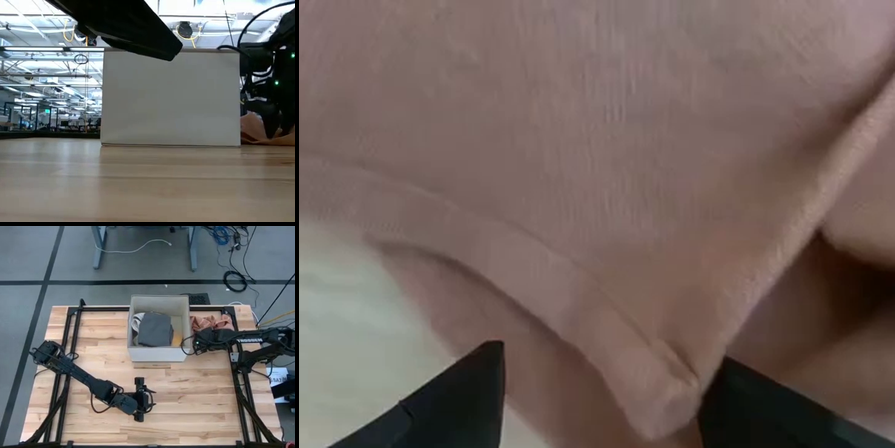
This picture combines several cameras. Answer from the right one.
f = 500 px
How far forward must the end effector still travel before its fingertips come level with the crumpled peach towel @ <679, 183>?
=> 1.6 cm
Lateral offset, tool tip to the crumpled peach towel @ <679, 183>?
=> right 1.7 cm
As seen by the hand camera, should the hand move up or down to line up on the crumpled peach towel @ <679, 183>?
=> up
